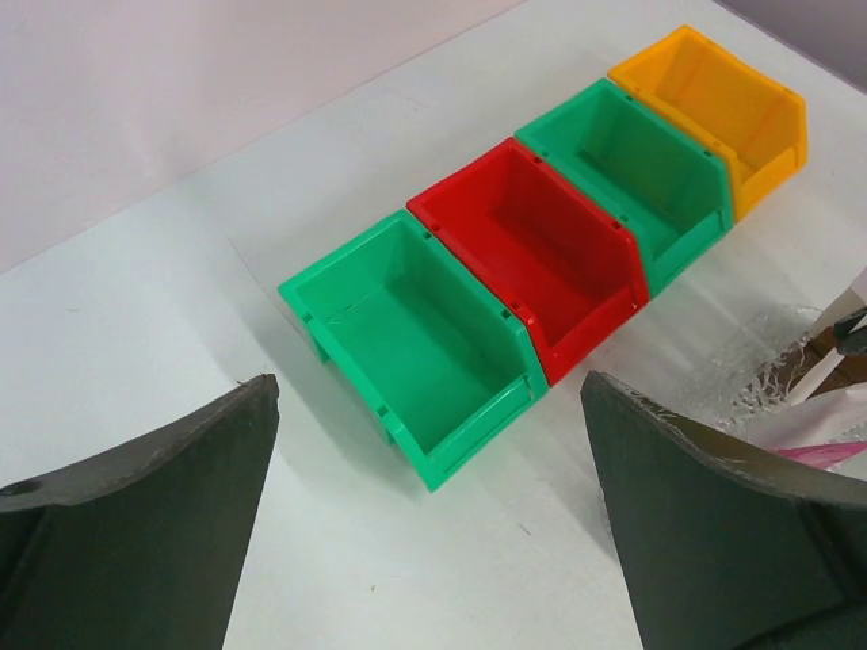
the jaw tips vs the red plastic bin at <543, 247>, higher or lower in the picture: lower
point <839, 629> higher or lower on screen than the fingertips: lower
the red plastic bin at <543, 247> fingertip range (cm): 38
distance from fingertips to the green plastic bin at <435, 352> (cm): 31
